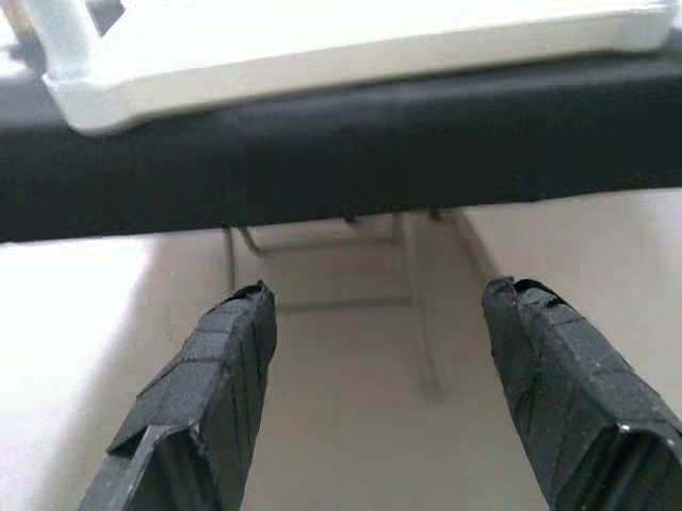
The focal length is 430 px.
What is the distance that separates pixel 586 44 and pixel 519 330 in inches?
15.87

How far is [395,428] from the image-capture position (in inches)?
32.03

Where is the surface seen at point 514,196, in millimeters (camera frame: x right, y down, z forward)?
(156, -50, 391)

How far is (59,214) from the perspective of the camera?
15.82 inches

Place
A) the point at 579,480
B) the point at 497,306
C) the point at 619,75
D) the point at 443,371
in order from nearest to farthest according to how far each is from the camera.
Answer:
1. the point at 579,480
2. the point at 497,306
3. the point at 619,75
4. the point at 443,371

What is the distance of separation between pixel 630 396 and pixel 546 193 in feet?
1.193

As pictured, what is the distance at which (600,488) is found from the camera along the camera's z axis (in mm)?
63

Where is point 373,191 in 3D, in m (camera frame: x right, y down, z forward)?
(0.027, -0.054, 0.387)

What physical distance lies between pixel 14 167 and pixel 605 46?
1.777 feet

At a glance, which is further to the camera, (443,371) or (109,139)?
(443,371)

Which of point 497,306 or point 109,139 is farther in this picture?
point 109,139

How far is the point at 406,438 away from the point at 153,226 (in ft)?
2.041

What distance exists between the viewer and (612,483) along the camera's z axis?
0.062m

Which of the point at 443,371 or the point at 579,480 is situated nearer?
the point at 579,480

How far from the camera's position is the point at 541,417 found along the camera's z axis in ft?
0.249

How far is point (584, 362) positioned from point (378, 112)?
12.37 inches

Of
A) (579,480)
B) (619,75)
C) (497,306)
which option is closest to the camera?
(579,480)

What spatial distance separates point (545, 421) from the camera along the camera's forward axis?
0.075 metres

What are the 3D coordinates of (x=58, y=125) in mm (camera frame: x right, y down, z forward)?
(-246, -109, 365)

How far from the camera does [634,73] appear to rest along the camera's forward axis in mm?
341

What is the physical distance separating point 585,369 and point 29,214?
1.575ft

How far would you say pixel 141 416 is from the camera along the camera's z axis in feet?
0.199

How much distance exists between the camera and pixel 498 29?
36.4cm
